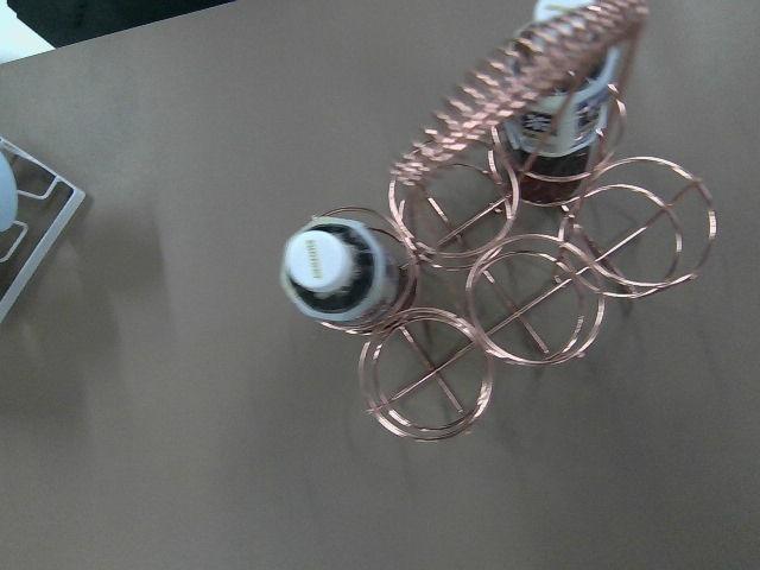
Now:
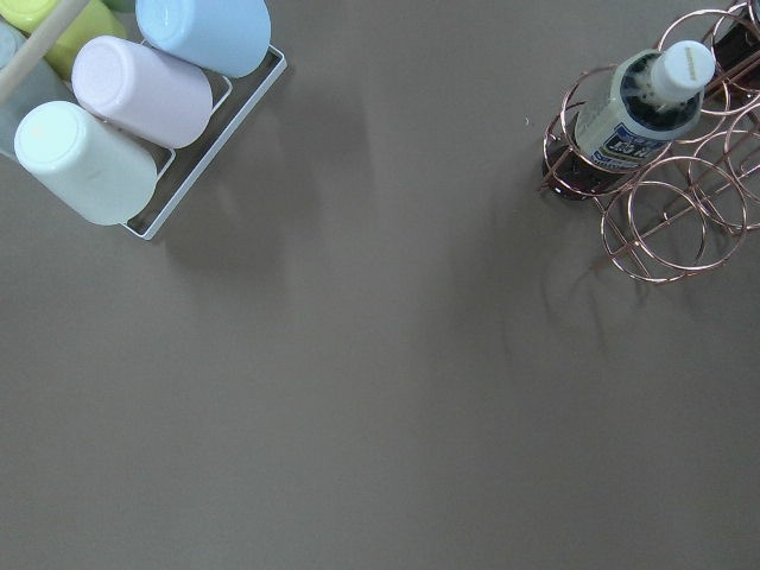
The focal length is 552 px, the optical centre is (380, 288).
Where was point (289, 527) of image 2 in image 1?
out of view
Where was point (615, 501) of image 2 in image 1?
out of view
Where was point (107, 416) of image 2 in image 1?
out of view
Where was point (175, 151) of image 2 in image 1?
out of view
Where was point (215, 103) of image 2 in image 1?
out of view
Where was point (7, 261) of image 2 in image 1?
out of view
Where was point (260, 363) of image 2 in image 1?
out of view
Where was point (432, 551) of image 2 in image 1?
out of view
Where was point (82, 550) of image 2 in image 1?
out of view
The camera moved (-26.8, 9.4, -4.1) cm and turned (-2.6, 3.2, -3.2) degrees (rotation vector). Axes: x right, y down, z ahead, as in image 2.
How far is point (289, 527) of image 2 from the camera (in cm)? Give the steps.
In image 1: out of view, so can't triangulate
Depth by eye ≈ 49.6 cm
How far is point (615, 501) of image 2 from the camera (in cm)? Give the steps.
In image 1: out of view, so can't triangulate
Depth by eye ≈ 48.6 cm
